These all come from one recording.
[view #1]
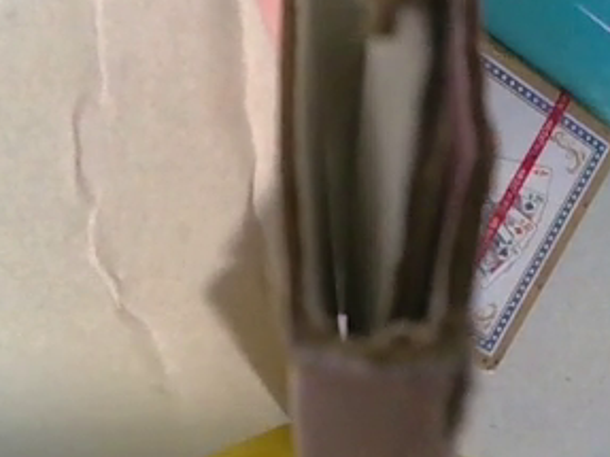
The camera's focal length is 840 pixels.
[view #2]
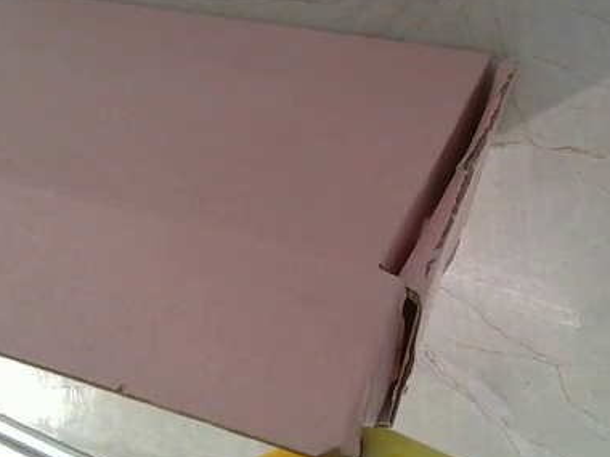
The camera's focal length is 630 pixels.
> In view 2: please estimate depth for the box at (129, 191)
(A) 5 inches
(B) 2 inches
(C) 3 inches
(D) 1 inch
(A) 5 inches
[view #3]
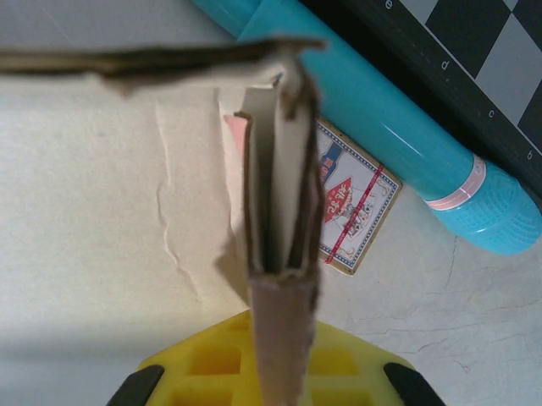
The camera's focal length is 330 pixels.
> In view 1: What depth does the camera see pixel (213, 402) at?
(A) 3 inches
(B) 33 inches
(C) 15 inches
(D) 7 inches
(D) 7 inches
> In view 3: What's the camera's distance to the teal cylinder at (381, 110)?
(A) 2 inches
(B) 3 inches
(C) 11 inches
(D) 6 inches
(D) 6 inches
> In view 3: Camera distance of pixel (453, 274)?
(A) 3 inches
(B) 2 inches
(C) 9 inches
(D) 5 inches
(C) 9 inches
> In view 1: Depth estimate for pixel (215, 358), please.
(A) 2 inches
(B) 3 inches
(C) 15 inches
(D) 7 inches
(D) 7 inches
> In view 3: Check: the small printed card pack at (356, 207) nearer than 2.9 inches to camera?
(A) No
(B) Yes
(A) No
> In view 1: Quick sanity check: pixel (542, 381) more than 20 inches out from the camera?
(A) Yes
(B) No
(B) No
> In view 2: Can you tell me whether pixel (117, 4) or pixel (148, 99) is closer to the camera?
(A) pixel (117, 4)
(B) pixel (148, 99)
(B) pixel (148, 99)
